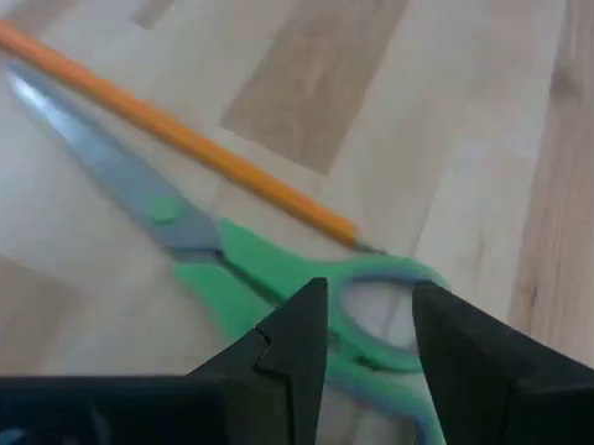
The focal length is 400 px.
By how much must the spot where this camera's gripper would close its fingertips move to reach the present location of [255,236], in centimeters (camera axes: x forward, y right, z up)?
(3.0, -3.4, 1.4)

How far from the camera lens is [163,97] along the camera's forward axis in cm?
16.0

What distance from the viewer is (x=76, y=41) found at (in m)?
0.163

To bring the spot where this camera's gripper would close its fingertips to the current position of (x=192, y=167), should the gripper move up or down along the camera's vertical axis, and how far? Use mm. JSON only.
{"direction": "up", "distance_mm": 39}

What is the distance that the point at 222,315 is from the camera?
128 mm

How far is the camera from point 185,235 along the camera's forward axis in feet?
0.450

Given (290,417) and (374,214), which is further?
(374,214)

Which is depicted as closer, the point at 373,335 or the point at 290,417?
the point at 290,417

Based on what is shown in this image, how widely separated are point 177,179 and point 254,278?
0.155 feet

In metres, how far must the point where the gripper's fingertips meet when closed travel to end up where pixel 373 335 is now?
0.030

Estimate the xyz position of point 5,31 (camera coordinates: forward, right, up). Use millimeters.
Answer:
(157, -107, 70)

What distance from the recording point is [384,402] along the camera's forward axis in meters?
0.124

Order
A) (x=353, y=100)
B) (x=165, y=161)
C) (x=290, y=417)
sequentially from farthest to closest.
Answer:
1. (x=353, y=100)
2. (x=165, y=161)
3. (x=290, y=417)

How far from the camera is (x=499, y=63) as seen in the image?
0.663 ft

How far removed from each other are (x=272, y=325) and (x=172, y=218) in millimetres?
74

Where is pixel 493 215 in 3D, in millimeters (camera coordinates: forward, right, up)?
(166, 85, 3)

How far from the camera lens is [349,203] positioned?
0.157 m

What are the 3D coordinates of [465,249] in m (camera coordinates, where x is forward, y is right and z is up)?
(0.158, 0.069, -0.011)

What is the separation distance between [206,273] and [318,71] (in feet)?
0.340

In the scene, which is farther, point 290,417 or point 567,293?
point 567,293

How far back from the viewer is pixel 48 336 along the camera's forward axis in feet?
0.407

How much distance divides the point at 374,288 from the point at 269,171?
5.9cm

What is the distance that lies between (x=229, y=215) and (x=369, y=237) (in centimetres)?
5.3

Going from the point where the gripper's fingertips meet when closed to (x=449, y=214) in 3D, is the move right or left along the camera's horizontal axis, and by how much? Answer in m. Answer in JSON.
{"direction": "right", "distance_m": 0.043}

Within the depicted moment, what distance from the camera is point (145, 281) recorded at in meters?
0.134

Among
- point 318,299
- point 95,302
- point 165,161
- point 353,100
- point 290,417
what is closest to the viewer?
point 290,417

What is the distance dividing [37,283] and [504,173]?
0.604 feet
